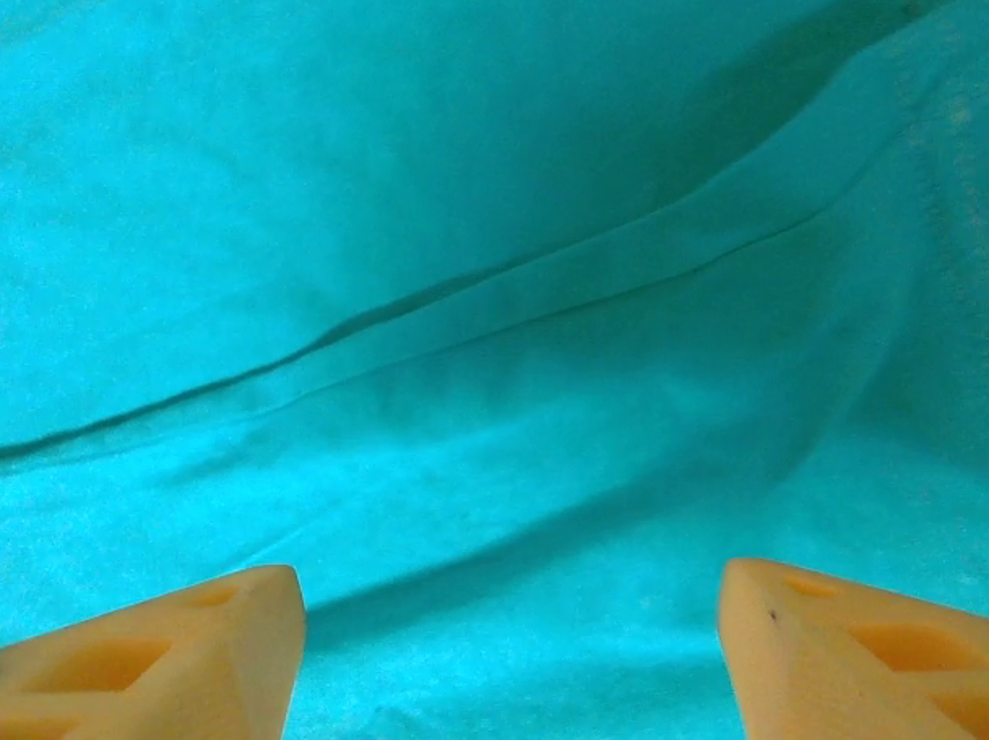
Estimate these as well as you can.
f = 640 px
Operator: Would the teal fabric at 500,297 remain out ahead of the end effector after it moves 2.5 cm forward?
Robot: Yep.
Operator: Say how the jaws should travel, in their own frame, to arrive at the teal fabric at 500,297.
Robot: 0.1 cm to the left, then 2.4 cm up, then 5.9 cm forward.
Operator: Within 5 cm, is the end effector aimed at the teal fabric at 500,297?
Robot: Yep.
